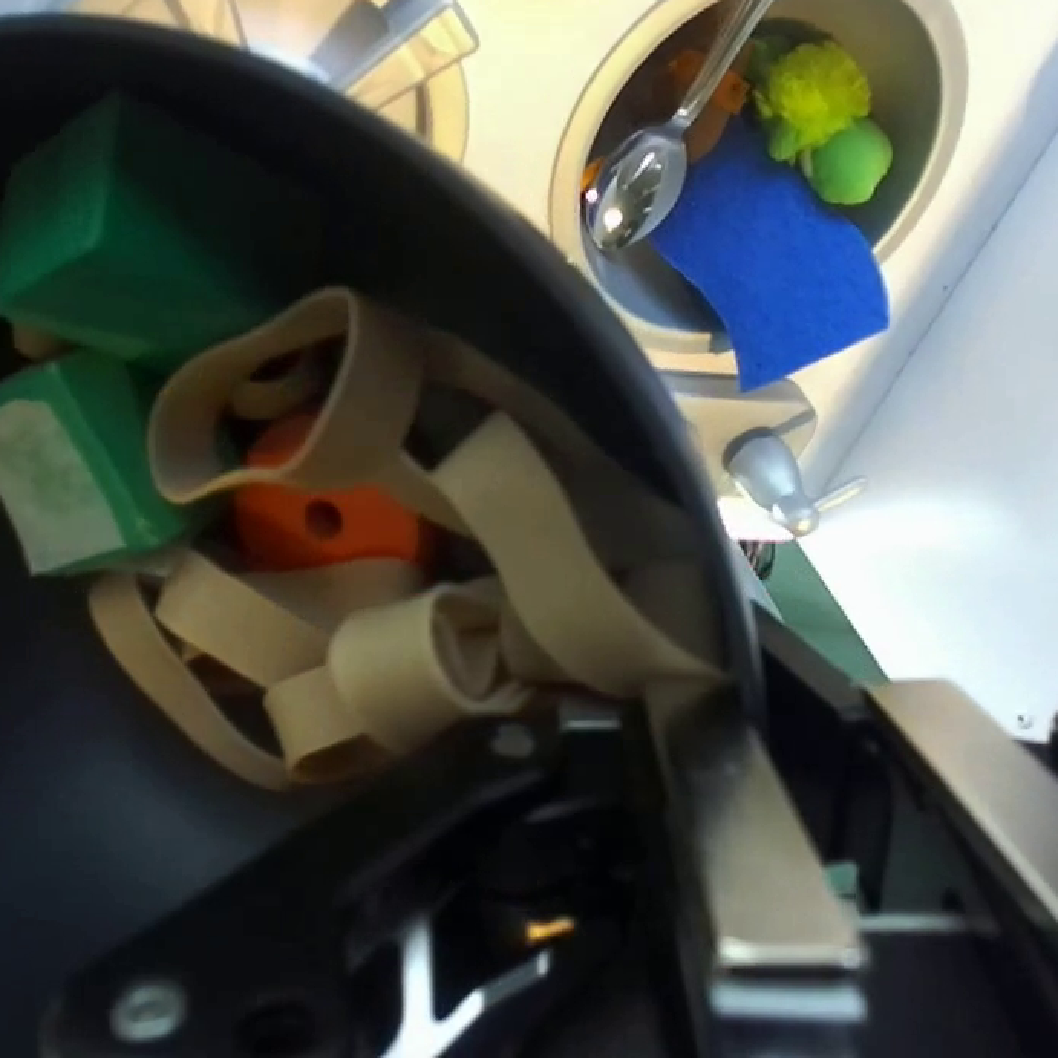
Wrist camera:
[INFO] breadth of the blue cloth at x=769, y=251 (cm): 6.0
[INFO] the blue cloth at x=769, y=251 real-world length (cm): 9.2
[INFO] camera range to the blue cloth at x=769, y=251 (cm): 44.2
[INFO] camera-to-silver spoon at x=640, y=182 distance (cm): 42.2
